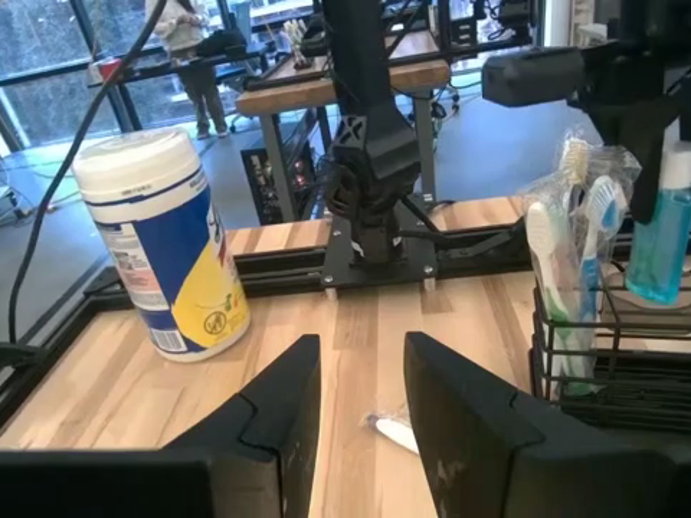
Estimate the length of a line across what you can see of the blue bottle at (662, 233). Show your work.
True span: about 9.2 cm
Edges: (649, 300), (681, 141)
Apparent span = sqrt((681 - 649)^2 + (300 - 141)^2) = 162 px
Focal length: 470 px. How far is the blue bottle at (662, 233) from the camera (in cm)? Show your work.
Distance from the camera = focal length * true span / apparent span = 470 * 9.2 / 162 = 26.7 cm
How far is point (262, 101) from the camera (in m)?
1.716
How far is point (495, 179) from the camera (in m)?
2.650
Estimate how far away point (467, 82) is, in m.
3.700
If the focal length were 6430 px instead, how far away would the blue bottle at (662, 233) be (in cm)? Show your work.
Distance from the camera = focal length * true span / apparent span = 6430 * 9.2 / 162 = 365.2 cm
